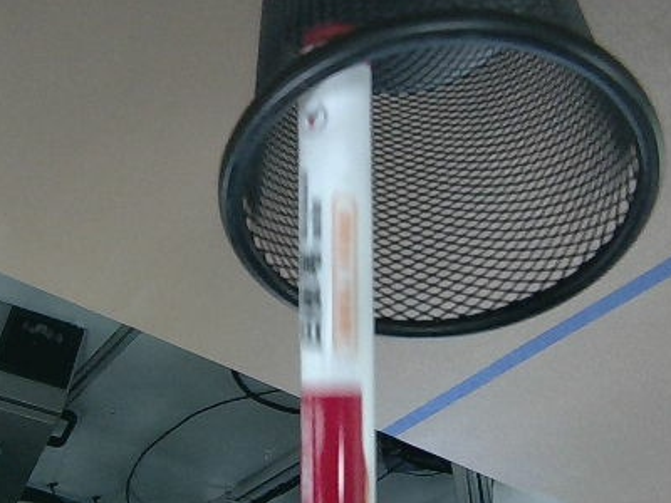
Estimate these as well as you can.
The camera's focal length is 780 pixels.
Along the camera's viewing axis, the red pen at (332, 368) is 13.1 centimetres out.
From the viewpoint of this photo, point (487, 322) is 20.2 centimetres away.
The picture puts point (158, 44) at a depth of 25.6 centimetres.
